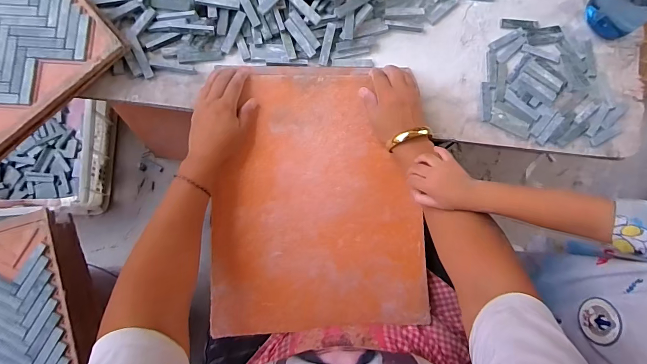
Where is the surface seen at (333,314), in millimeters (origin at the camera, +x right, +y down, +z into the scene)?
(13, 182, 475)

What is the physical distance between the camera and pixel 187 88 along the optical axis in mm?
534

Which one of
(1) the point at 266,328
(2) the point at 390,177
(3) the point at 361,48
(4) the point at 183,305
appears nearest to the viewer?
(4) the point at 183,305

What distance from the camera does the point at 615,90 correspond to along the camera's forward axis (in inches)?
22.85

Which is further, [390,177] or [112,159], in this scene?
[112,159]

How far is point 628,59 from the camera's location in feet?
1.96

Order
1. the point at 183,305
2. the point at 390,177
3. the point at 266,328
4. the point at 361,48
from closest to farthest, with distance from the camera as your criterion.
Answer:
1. the point at 183,305
2. the point at 266,328
3. the point at 390,177
4. the point at 361,48

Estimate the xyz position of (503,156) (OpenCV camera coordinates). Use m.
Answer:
(0.547, -0.079, 1.055)

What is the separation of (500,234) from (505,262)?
0.113 feet

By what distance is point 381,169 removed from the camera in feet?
1.66

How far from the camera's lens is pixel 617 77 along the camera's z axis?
586 millimetres

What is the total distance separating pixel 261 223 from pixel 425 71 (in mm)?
357

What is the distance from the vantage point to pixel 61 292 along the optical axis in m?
0.49

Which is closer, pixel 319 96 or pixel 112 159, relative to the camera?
pixel 319 96

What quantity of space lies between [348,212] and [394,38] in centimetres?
29.7

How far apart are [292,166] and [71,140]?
757 millimetres

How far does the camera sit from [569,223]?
362 millimetres

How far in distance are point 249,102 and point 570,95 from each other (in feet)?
1.69

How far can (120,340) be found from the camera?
0.31m

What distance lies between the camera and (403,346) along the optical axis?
44.5cm

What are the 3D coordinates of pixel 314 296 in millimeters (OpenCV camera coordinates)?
(-12, 157, 476)

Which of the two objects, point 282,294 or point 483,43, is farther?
point 483,43

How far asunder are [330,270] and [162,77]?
385 mm
